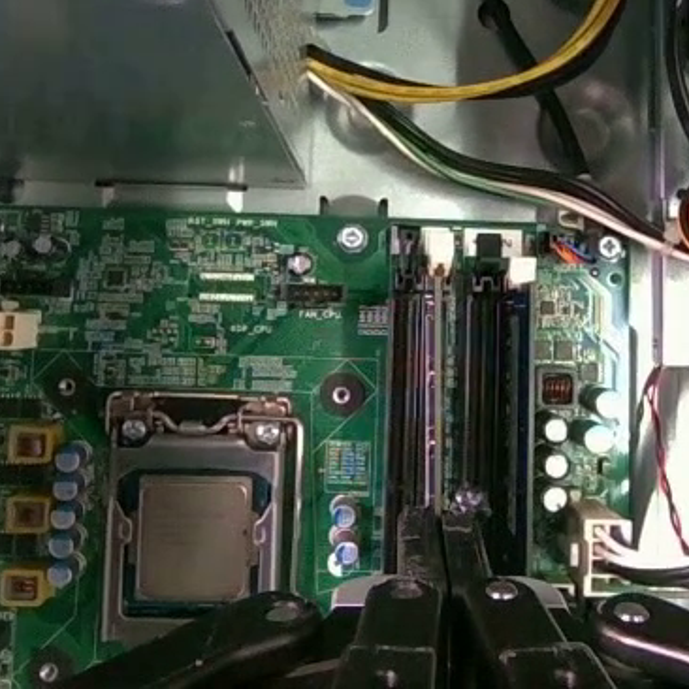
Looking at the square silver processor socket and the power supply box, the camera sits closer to the power supply box.
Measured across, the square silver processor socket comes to 31 mm.
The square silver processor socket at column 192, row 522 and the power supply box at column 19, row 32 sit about 142 mm from each other.
